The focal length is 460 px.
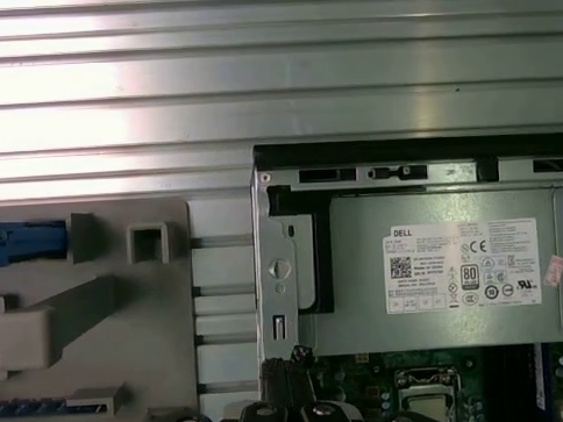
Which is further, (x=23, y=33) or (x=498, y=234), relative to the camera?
(x=23, y=33)

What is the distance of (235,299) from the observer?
0.375 metres

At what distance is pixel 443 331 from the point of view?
22.8 centimetres

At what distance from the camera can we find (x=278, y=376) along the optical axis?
15.1cm

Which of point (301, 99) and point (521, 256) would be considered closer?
point (521, 256)

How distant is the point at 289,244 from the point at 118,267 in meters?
0.206

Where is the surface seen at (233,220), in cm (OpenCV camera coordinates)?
(-4.0, 0.7, 37.5)

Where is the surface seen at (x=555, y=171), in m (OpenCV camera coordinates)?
(0.130, -0.019, 0.223)

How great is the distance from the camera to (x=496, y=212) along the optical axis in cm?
22.9

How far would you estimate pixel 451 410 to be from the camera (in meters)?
0.366

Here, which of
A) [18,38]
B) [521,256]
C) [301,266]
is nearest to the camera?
[301,266]

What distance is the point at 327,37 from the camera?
14.95 inches

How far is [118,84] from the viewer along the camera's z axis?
367mm

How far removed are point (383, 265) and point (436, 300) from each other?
3.1 centimetres

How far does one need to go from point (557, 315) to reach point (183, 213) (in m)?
0.259

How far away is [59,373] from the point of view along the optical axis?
358mm

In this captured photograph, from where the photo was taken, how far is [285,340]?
209 millimetres

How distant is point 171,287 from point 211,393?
0.092 m

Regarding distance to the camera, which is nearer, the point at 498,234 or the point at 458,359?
the point at 498,234

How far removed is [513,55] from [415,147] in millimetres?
244

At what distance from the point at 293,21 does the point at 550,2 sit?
220 mm

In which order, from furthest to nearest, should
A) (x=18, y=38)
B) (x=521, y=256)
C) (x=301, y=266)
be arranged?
(x=18, y=38)
(x=521, y=256)
(x=301, y=266)

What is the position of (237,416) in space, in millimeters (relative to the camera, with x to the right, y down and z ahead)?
(-11, 51, 116)
